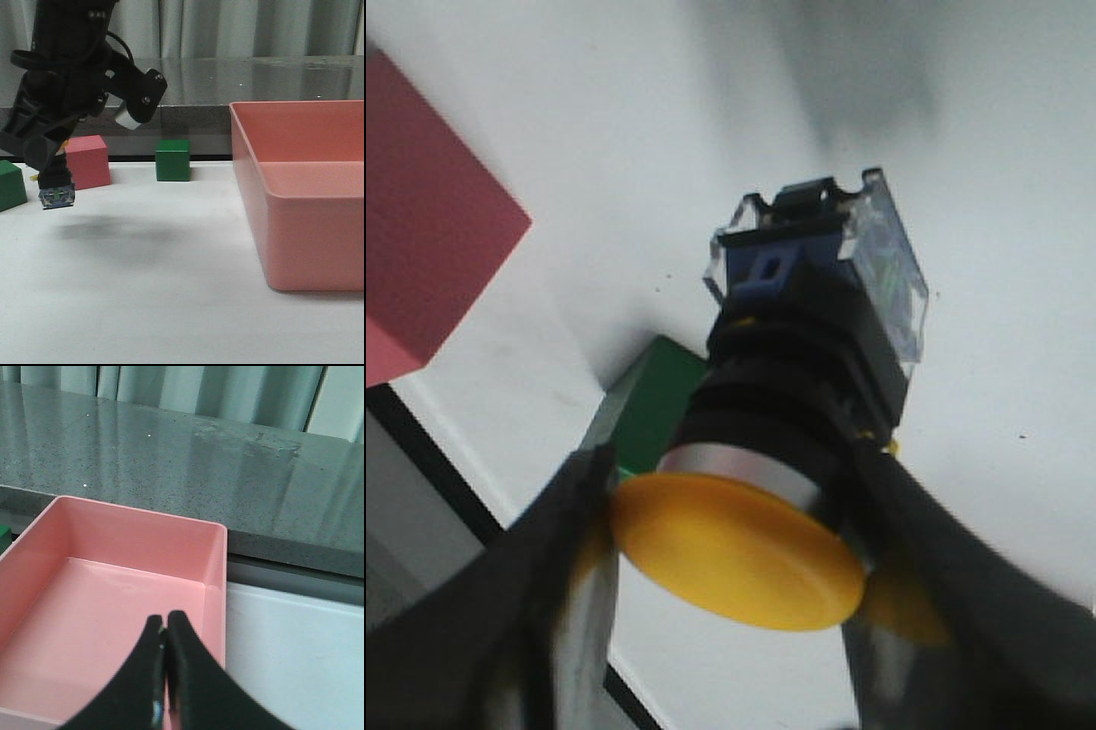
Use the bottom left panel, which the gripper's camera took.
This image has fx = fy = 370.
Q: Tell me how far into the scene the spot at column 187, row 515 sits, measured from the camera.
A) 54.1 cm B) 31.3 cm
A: A) 54.1 cm
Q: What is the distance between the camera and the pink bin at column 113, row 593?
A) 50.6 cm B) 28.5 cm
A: A) 50.6 cm
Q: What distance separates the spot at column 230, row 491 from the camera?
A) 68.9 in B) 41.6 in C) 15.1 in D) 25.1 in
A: D) 25.1 in
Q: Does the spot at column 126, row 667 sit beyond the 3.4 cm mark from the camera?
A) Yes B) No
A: A) Yes
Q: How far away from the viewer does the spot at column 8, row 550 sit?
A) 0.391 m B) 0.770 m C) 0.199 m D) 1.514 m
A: A) 0.391 m
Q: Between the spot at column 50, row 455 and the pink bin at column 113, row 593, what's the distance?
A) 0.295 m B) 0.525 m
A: A) 0.295 m
